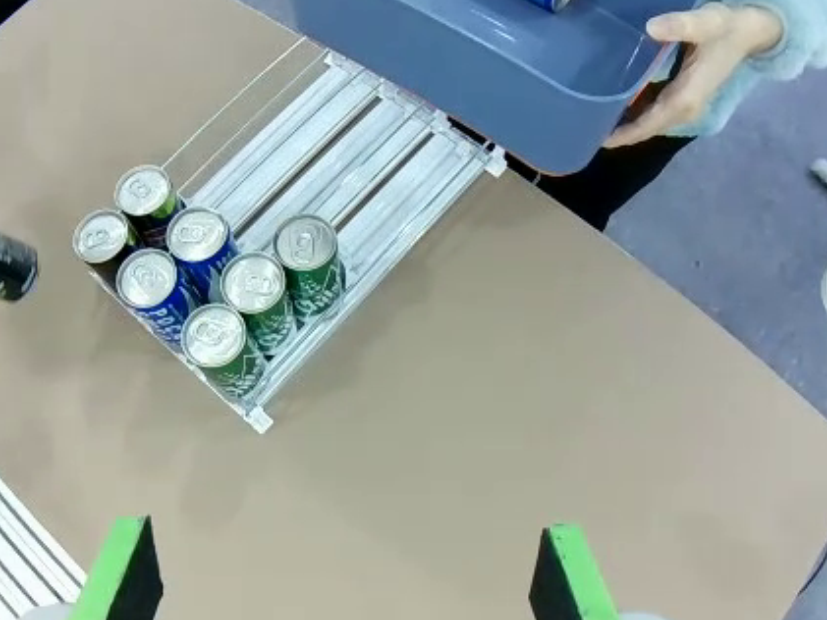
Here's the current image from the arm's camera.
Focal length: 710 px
gripper opening for the green can at (307, 246)	4.7 cm
far object the blue plastic bin vs the green can at (307, 246)	The green can
